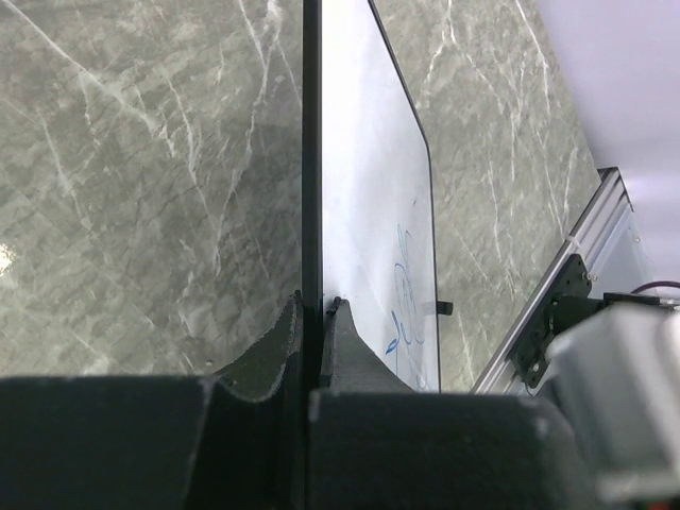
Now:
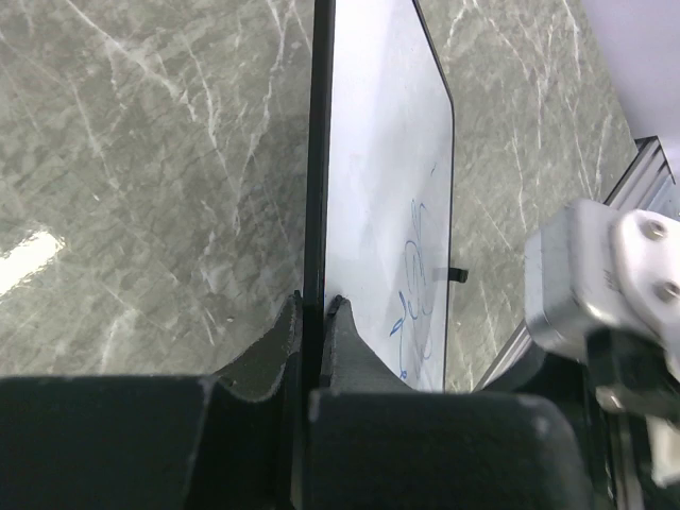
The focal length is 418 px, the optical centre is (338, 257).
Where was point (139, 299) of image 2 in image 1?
[112, 346]
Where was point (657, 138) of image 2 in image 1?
[617, 169]
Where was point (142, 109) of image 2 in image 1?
[118, 145]
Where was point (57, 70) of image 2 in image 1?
[25, 103]
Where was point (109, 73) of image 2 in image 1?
[83, 107]
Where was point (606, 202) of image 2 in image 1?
[573, 231]
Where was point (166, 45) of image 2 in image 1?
[144, 77]
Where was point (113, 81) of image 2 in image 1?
[86, 115]
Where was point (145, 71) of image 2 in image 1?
[121, 105]
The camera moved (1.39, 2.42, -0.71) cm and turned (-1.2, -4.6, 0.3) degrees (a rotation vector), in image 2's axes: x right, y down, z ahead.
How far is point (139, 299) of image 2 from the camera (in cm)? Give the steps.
Match in image 1: (112, 346)
Lens distortion: small
Without the rotation = (112, 346) rotated by (1.2, 4.6, -0.3) degrees = (155, 335)
Shift in y = 335 - 299 = 36 px
Pixels from centre = 335 - 257 = 78 px
Depth = (focal length * move down - pixels from centre * move ahead) / shift = (418 * 2.42 - 78 * (-0.71)) / 36 = (1011.56 - (-55.38)) / 36 = 1066.94 / 36 = 29.6 cm
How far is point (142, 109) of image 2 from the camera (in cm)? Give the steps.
Match in image 1: (118, 145)
Lens distortion: small
Without the rotation = (118, 145) rotated by (1.2, 4.6, -0.3) degrees = (158, 141)
Shift in y = 141 - 109 = 32 px
Pixels from centre = 141 - 257 = -116 px
Depth = (focal length * move down - pixels from centre * move ahead) / shift = (418 * 2.42 - (-116) * (-0.71)) / 32 = (1011.56 - 82.36) / 32 = 929.2 / 32 = 29.0 cm
